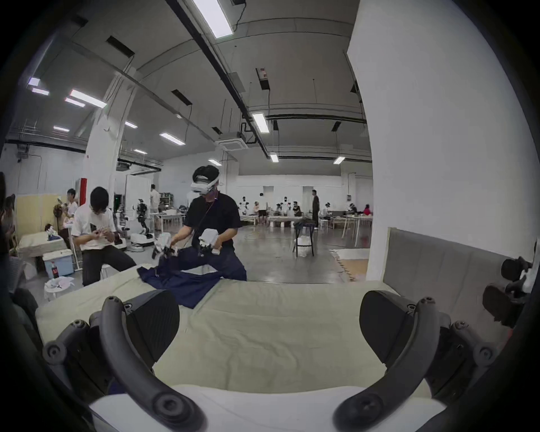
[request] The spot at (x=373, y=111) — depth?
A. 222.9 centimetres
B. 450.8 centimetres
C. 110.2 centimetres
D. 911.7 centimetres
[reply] C.
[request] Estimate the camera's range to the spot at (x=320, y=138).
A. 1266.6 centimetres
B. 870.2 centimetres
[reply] B.
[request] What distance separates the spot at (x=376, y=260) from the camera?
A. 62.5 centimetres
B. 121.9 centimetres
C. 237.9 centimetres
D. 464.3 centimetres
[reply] B.
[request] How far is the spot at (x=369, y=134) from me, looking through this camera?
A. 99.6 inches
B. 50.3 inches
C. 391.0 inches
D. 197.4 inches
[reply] B.
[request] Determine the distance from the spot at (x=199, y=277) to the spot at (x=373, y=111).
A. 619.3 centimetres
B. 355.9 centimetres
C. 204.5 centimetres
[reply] C.
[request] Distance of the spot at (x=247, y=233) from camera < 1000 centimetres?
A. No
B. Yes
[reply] B.
